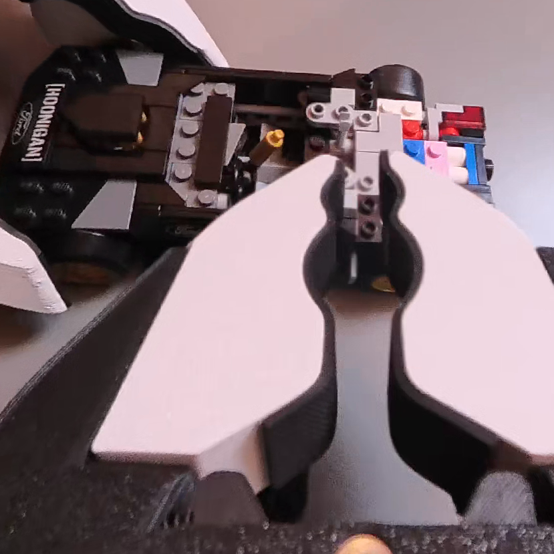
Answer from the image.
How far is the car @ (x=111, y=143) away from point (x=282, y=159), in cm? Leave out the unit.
5.0

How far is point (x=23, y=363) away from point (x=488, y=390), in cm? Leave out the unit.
14.9

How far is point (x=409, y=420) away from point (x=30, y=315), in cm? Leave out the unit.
14.3

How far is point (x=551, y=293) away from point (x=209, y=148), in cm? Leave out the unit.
11.4

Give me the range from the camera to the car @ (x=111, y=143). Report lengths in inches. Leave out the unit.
6.4

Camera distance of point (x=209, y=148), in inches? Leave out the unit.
6.5

